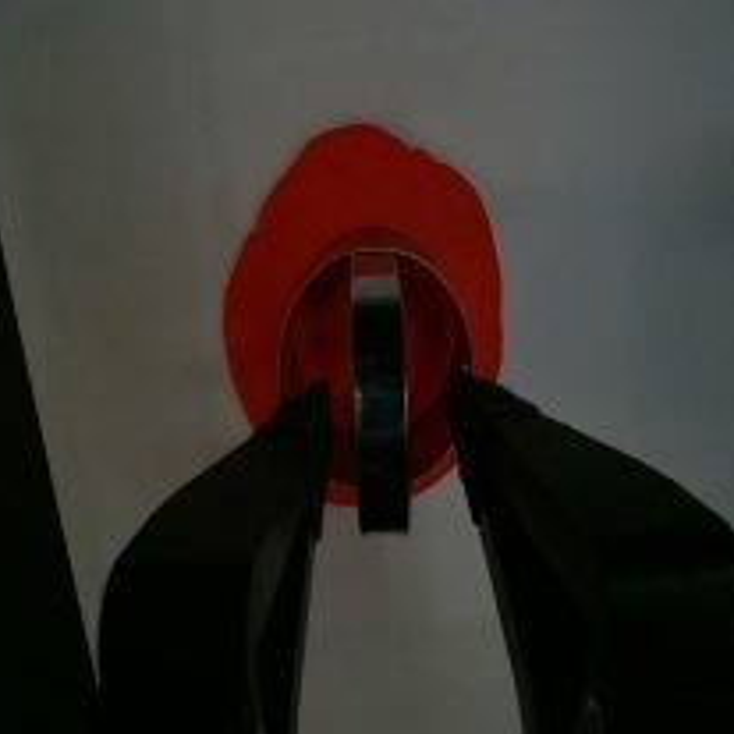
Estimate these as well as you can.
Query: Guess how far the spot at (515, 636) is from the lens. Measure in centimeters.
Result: 11 cm
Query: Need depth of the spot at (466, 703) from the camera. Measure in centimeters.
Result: 22 cm
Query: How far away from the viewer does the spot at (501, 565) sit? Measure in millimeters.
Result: 116 mm
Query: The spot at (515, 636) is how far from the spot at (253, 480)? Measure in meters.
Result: 0.06 m
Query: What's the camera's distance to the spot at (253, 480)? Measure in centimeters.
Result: 9 cm
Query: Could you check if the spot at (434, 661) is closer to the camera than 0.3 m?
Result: yes
